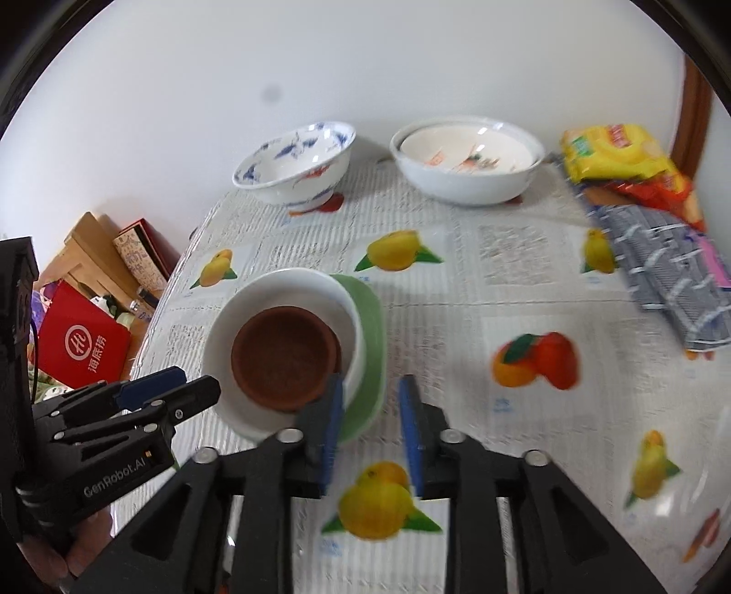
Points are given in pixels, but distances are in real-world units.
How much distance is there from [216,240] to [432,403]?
0.386 metres

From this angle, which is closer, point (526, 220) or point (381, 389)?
point (381, 389)

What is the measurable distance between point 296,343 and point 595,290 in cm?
28.4

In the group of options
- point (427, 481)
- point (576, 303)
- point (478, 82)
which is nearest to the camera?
point (427, 481)

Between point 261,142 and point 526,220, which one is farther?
point 261,142

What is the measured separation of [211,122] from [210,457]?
0.542 m

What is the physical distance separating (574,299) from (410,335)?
0.167 meters

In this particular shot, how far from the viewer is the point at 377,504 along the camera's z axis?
16.9 cm

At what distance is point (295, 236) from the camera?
0.341m

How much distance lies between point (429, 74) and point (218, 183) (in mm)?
441

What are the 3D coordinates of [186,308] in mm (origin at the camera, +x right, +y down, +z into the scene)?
(-243, -4, 314)

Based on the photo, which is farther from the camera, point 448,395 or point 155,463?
point 448,395

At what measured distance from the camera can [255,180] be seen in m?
0.363

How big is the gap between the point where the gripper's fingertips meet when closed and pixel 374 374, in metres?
0.047

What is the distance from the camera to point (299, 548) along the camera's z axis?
15.3 cm

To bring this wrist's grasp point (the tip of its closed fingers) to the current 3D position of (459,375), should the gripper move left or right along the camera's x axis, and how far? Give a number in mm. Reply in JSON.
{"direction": "right", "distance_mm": 69}

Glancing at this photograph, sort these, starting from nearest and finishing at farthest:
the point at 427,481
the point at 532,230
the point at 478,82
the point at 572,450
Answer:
the point at 427,481, the point at 572,450, the point at 532,230, the point at 478,82

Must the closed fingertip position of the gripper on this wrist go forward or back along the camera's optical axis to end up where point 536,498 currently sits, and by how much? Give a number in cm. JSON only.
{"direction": "back", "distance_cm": 7.9}

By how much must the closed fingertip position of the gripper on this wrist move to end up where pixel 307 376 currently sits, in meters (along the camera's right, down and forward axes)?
(-0.042, 0.005, 0.046)

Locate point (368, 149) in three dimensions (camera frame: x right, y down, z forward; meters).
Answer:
(-0.006, -0.271, 0.415)

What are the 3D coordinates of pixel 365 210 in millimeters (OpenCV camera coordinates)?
(-8, -128, 342)

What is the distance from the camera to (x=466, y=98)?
0.324m

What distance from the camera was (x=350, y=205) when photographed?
35.5cm

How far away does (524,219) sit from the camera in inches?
11.15

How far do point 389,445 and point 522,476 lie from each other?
14.5 centimetres

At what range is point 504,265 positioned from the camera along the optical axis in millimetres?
258

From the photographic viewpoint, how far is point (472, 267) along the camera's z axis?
26.4 cm
